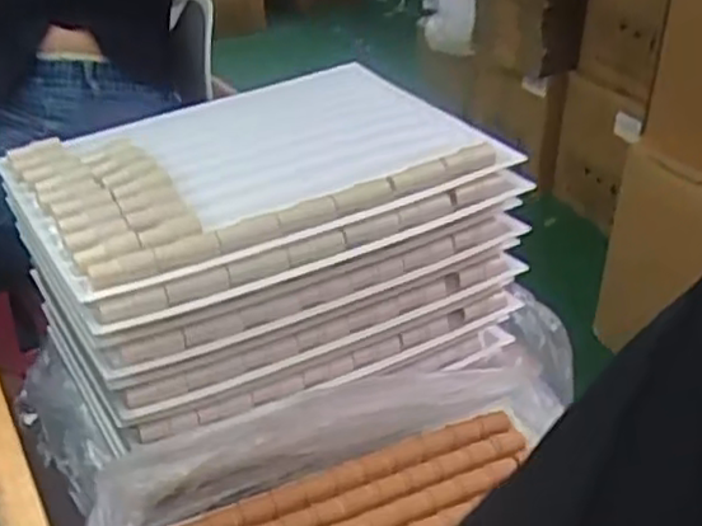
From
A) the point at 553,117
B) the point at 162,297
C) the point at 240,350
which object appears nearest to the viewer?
the point at 162,297

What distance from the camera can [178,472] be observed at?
0.745 m

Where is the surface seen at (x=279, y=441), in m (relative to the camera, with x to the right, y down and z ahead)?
(-0.070, 0.174, 0.807)

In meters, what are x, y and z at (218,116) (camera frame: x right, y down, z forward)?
(-0.152, -0.166, 0.965)

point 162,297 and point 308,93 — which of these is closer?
point 162,297

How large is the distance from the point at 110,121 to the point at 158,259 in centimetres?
45.4

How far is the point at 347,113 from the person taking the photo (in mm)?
952

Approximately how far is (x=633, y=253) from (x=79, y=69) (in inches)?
49.47

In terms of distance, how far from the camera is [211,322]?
734mm

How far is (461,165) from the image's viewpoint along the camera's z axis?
83.5 centimetres

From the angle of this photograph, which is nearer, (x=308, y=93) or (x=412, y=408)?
(x=412, y=408)

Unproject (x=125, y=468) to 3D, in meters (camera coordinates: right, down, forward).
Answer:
(-0.201, 0.183, 0.723)

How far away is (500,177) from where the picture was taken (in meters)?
0.860

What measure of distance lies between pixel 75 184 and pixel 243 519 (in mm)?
362

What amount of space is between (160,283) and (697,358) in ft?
1.655

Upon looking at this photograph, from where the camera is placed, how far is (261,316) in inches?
30.05

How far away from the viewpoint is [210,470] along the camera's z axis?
2.586 ft

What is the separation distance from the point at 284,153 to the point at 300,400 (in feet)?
0.858

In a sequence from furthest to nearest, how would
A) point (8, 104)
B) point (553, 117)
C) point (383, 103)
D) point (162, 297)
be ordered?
point (553, 117) > point (8, 104) > point (383, 103) > point (162, 297)

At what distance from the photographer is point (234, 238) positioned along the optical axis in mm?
728

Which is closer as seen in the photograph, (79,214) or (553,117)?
(79,214)

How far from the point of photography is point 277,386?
0.818 metres

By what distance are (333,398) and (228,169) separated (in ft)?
0.842
